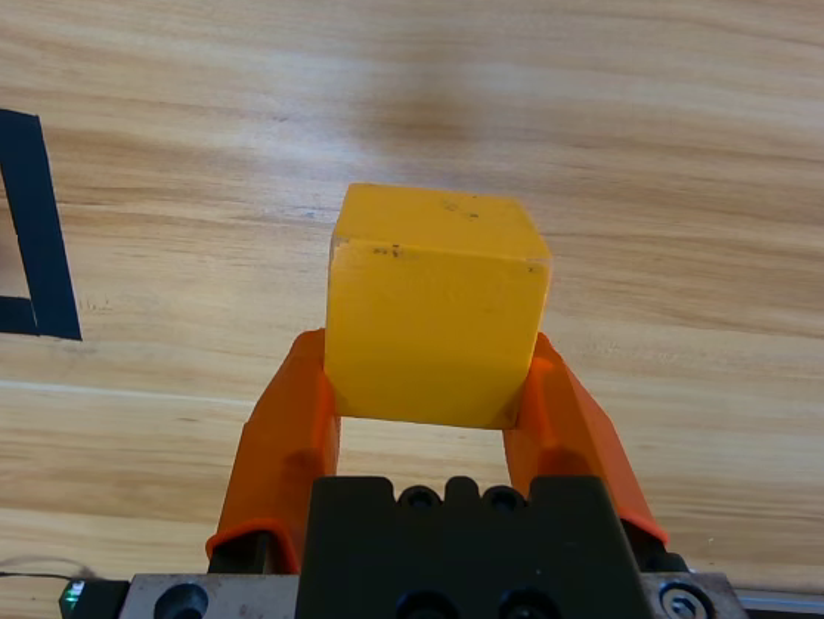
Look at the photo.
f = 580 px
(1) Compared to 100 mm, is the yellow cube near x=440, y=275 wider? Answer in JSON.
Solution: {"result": false}
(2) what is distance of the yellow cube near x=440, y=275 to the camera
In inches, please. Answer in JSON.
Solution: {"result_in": 4.4}
